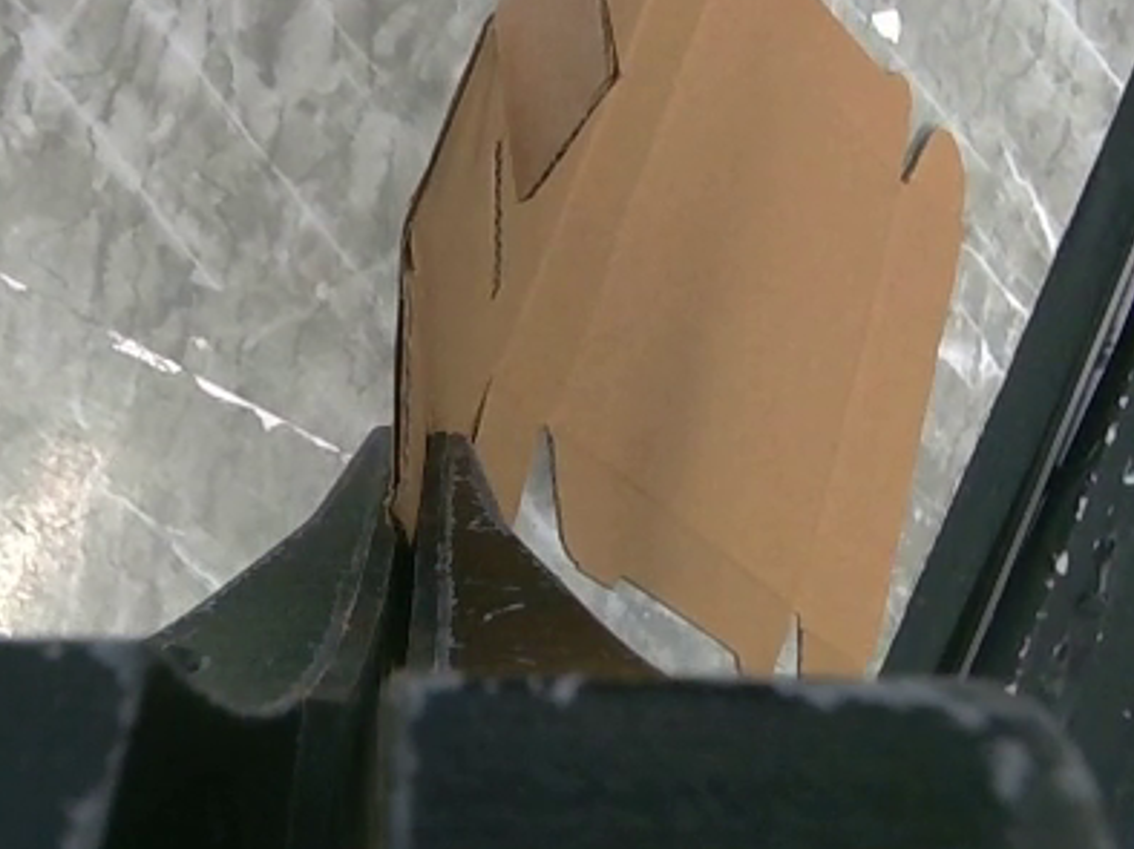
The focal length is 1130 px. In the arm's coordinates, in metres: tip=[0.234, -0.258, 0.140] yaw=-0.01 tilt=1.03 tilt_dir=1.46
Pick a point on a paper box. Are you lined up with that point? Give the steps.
Paper box: pixel (764, 260)
Spot straight below the gripper: (361, 466)
Error right in the picture ≈ 0.098 m
Error up in the picture ≈ 0.053 m
Picture right, in the arm's axes = (cos(yaw), sin(yaw)) = (cos(-0.01), sin(-0.01)) = (1.000, -0.010)
Picture up, in the arm's axes = (-sin(yaw), cos(yaw)) = (0.010, 1.000)
Move = error right × picture right + error up × picture up = 0.098 × (1.000, -0.010) + 0.053 × (0.010, 1.000) = (0.099, 0.052) m
Goal = tip + move = (0.234, -0.258) + (0.099, 0.052) = (0.333, -0.206) m
Length of the move = √(0.099² + 0.052²) = 0.112 m
Lined up (within 0.02 m)? 0.112 ≥ 0.02, so no
